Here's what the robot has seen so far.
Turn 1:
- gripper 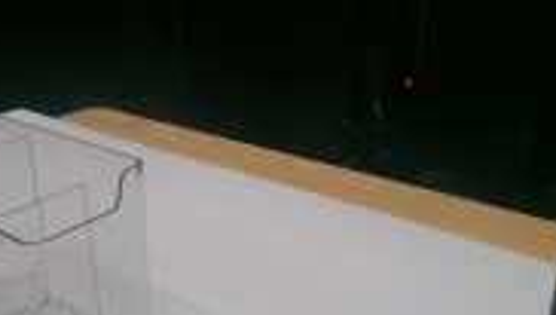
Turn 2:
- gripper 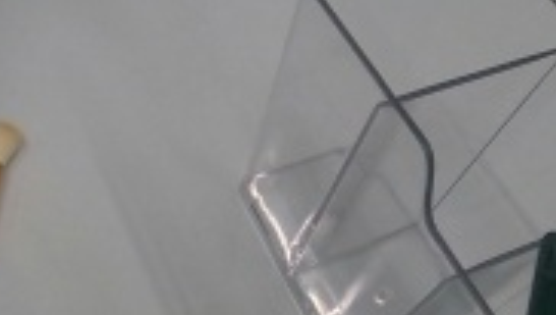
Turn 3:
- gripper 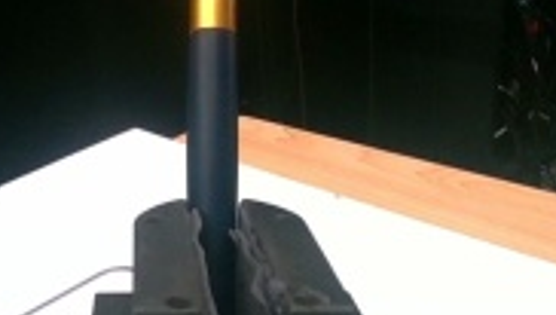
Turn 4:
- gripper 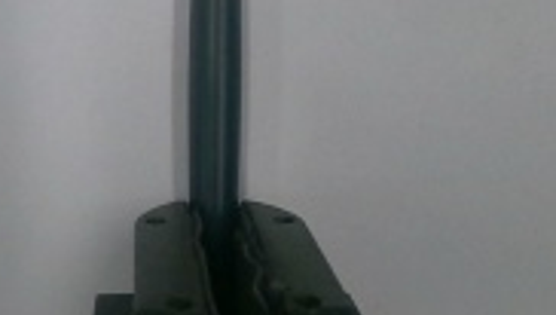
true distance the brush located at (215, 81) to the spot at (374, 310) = 0.05 meters.
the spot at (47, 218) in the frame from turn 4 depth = 0.10 meters.
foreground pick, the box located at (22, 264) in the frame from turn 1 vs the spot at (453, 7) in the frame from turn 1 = The box located at (22, 264) in the frame from turn 1.
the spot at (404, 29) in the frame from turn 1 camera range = 2.14 meters.
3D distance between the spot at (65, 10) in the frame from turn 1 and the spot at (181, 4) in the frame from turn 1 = 0.29 meters.
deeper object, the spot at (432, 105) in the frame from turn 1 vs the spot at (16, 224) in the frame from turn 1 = The spot at (432, 105) in the frame from turn 1.
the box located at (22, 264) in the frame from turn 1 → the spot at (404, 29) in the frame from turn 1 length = 2.00 meters.
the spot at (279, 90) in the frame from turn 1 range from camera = 1.80 meters.
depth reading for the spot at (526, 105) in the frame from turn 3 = 1.75 meters.
